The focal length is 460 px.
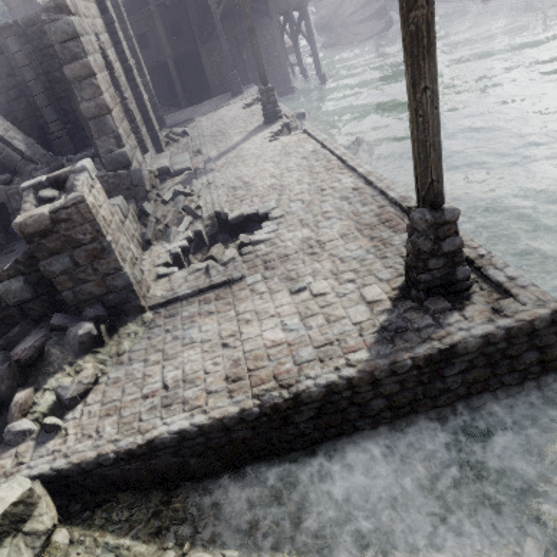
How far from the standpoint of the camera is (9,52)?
22887 millimetres

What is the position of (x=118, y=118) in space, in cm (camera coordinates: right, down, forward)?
(-495, -477, 1457)

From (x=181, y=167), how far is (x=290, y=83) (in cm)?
2037

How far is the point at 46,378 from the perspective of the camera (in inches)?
283

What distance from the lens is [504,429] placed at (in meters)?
6.46

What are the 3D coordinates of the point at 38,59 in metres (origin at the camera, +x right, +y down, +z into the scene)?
(-11.82, -10.48, 23.39)

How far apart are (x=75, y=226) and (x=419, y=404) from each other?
6.15 metres

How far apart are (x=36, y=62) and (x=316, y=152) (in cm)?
1696

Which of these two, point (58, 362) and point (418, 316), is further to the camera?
point (58, 362)

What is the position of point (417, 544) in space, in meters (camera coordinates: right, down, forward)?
(1.62, 3.12, 5.10)

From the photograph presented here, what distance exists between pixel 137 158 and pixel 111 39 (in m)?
6.88

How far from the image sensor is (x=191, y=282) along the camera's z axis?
9446 mm

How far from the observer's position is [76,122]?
81.7ft

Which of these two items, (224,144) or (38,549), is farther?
(224,144)

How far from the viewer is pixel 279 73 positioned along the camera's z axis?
34.4 metres

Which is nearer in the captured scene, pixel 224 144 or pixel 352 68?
pixel 224 144

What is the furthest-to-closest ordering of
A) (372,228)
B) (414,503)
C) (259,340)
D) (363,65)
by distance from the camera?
(363,65) > (372,228) > (259,340) > (414,503)

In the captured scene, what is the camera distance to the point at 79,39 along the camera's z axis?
13119 millimetres

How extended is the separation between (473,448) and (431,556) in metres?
1.74

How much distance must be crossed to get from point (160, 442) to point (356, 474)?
2.69m

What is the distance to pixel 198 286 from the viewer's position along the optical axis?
8954 mm

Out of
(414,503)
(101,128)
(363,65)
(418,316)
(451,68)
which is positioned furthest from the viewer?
(363,65)

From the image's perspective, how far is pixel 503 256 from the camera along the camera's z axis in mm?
10550
